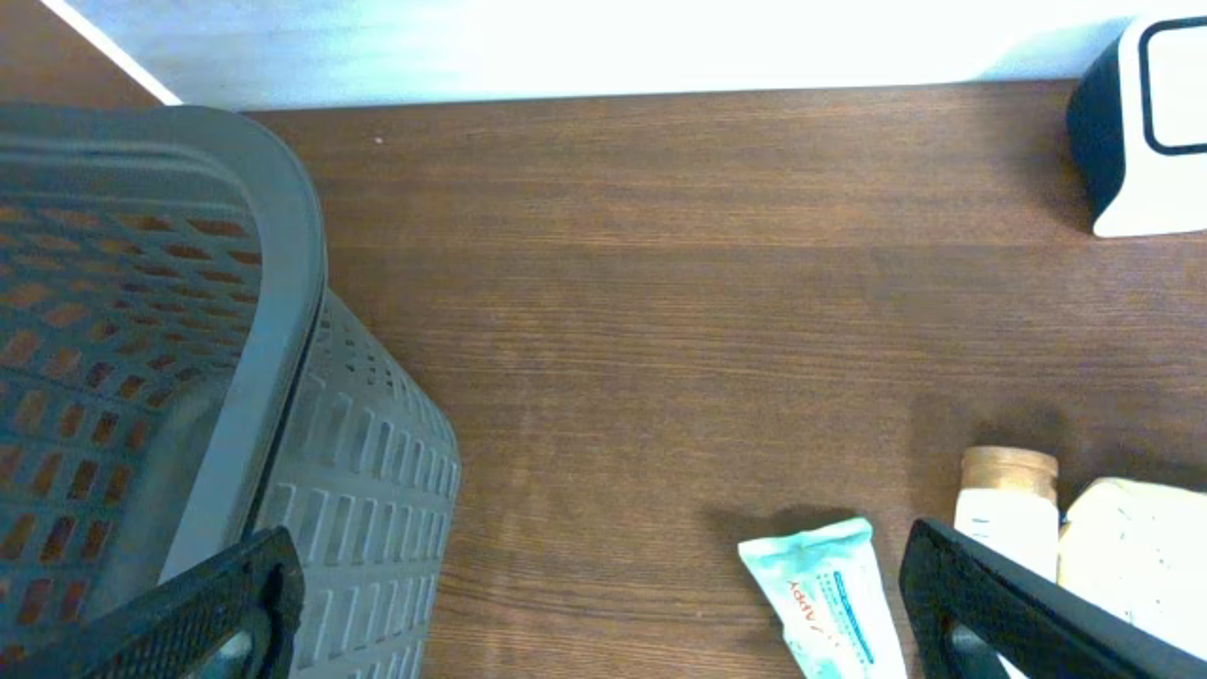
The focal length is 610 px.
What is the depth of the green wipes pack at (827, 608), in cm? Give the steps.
Physical span ≈ 6.5 cm
Edge pixels: (780, 619), (883, 595)
Span in the image = sqrt((883 - 780)^2 + (619 - 595)^2) = 106 px
Distance = focal length * physical span / span in the image = 610 * 6.5 / 106 = 37.4 cm
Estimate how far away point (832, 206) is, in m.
0.475
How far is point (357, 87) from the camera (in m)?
0.571
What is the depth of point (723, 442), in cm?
42.5
